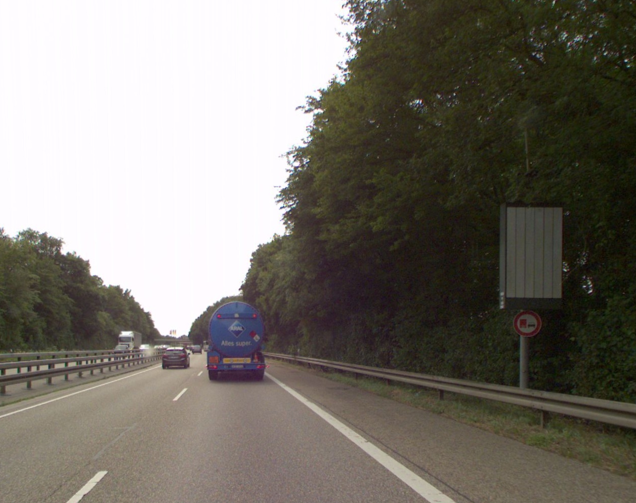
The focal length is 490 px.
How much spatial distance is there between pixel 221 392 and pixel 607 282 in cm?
1039

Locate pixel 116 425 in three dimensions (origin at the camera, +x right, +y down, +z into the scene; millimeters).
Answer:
(-3900, 3264, 8578)

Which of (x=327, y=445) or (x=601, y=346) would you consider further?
(x=601, y=346)

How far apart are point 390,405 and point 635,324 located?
5.02 meters

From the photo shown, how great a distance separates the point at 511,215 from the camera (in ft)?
40.1

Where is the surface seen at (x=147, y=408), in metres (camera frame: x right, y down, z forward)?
(-4.16, 3.72, 11.04)

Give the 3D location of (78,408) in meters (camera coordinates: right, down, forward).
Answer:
(-5.90, 3.74, 10.85)

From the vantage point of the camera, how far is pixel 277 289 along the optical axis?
35.6 metres

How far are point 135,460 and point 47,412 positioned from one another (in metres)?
5.86

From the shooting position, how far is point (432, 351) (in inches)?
734

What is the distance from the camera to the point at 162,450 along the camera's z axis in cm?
649

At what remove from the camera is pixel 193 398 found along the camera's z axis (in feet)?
44.1

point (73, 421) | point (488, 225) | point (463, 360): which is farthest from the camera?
point (463, 360)

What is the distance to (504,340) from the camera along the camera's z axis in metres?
14.3

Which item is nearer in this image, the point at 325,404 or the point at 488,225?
the point at 325,404

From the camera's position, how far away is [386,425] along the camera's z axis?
356 inches

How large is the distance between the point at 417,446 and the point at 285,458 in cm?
215

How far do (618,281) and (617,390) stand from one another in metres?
2.19

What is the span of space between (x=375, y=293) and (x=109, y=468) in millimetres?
19571

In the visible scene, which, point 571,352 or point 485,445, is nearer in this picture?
point 485,445

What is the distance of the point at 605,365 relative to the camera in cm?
1097

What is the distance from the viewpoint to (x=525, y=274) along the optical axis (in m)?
12.0

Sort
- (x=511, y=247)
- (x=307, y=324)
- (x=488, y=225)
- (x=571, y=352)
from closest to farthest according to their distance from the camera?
(x=511, y=247) → (x=571, y=352) → (x=488, y=225) → (x=307, y=324)
